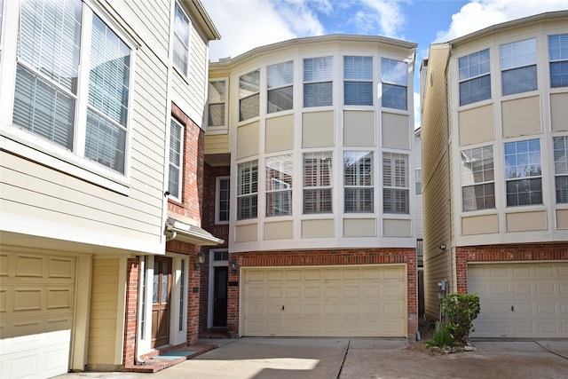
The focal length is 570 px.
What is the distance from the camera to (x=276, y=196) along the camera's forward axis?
15.5 m

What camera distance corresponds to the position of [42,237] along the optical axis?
21.8 feet

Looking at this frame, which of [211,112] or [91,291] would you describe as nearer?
[91,291]

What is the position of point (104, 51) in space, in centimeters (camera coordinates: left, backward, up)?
(256, -809, 198)

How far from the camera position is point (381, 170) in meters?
15.0

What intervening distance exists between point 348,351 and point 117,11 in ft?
28.6

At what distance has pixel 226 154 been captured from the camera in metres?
16.7

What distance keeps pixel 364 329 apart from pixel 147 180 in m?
8.09

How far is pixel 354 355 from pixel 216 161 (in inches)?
300

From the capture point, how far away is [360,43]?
15516 mm

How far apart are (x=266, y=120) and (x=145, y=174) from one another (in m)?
6.93

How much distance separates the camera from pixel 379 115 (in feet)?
50.1

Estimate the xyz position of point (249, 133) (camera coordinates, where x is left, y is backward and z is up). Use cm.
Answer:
(98, -1622, 160)

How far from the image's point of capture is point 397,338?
48.8 ft

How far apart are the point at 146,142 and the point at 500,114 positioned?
915 cm

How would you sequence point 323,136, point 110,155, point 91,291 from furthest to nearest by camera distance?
point 323,136 > point 91,291 > point 110,155

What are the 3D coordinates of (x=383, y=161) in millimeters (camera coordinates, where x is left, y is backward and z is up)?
(-2667, -15148, 735)

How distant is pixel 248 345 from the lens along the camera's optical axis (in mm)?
13984

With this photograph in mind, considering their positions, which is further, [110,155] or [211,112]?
[211,112]

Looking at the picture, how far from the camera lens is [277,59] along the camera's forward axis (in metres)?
16.0

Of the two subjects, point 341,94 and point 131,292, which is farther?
point 341,94

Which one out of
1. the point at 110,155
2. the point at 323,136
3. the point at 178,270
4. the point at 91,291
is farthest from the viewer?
the point at 323,136

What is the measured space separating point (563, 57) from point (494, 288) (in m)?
6.01
